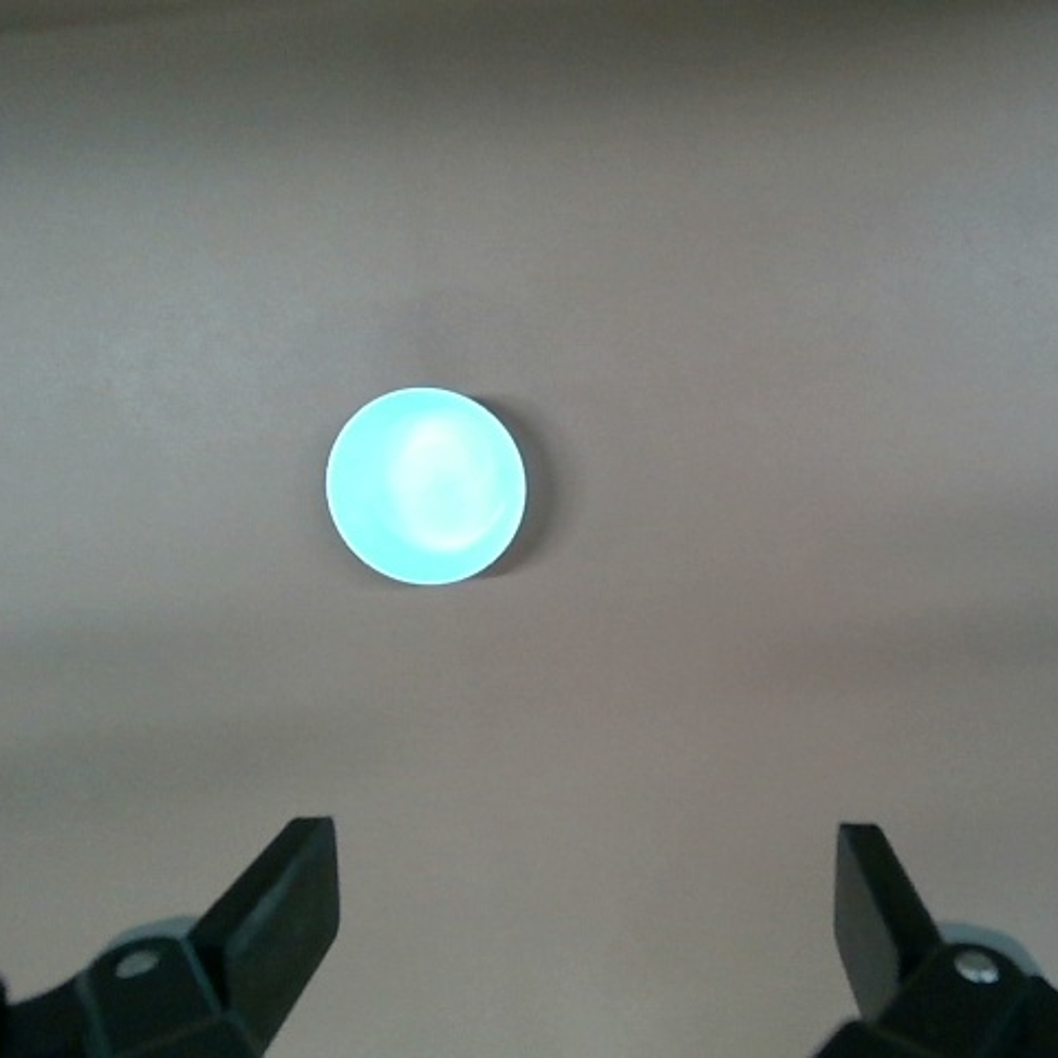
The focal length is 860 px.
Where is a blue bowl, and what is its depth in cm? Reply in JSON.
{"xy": [428, 483], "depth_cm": 55.2}
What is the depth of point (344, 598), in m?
0.567
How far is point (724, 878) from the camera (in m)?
0.598
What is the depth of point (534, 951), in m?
0.604
